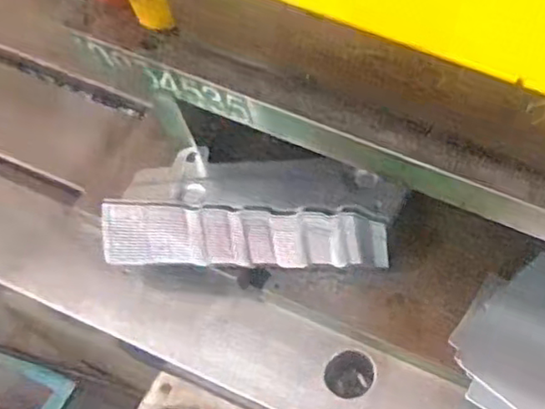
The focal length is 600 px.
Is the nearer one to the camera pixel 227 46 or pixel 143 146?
pixel 227 46

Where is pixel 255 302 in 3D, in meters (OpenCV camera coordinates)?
(-0.016, 0.111, 0.683)

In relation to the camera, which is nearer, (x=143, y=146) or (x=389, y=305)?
(x=389, y=305)

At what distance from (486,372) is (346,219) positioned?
20.3cm

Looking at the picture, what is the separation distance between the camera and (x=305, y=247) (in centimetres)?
59.0

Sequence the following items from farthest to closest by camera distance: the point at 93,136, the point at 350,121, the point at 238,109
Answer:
1. the point at 93,136
2. the point at 238,109
3. the point at 350,121

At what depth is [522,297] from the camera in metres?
0.564

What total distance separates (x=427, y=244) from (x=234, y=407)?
11.46 inches

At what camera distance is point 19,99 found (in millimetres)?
921

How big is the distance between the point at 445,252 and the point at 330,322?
0.148m

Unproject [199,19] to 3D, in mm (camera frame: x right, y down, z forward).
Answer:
(-59, -162, 599)

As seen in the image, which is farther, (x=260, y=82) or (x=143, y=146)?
(x=143, y=146)

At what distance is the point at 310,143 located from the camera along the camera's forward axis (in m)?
0.592

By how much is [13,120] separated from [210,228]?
0.409m

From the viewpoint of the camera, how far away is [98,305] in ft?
2.334

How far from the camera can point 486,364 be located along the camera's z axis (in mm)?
545

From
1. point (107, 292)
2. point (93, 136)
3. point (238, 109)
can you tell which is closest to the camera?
point (238, 109)

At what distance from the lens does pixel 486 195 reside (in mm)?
523

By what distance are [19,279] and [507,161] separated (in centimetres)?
55.9

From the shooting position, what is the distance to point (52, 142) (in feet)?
2.824

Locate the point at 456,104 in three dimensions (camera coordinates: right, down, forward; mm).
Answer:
(150, -82, 487)

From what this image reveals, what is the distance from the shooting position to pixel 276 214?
0.582 metres

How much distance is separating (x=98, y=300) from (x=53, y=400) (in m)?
0.535
